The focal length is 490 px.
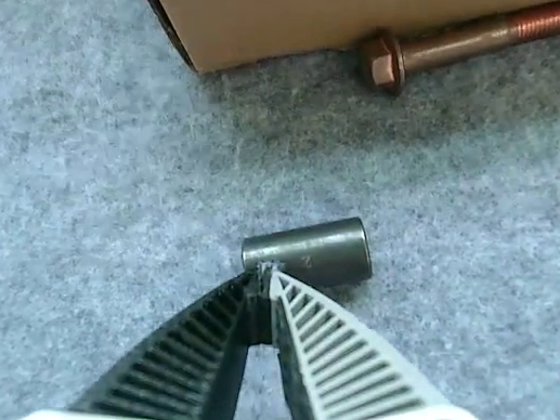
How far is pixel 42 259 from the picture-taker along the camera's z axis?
0.15 m

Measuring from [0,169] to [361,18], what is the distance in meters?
0.13

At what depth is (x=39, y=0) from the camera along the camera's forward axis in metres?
0.18

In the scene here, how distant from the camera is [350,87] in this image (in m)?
0.16

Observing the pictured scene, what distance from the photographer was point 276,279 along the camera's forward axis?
0.395 feet

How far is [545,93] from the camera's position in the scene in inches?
5.89

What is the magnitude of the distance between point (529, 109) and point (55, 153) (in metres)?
0.15

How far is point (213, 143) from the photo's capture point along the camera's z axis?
0.520ft

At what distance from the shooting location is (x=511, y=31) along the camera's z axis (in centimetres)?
14.9

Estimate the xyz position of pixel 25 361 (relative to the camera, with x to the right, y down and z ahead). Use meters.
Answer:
(-0.075, 0.045, 0.146)

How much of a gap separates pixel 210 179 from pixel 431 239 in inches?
2.76

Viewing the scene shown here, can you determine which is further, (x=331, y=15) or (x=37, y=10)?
(x=37, y=10)

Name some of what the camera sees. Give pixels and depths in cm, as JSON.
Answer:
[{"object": "sleeve", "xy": [308, 252], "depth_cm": 13.1}, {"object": "bolt", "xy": [479, 34], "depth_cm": 14.9}]

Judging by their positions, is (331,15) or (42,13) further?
(42,13)

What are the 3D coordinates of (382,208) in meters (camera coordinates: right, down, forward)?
(0.031, 0.000, 0.146)

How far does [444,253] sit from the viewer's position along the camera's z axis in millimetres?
140

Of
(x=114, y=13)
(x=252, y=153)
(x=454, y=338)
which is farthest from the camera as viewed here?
(x=114, y=13)
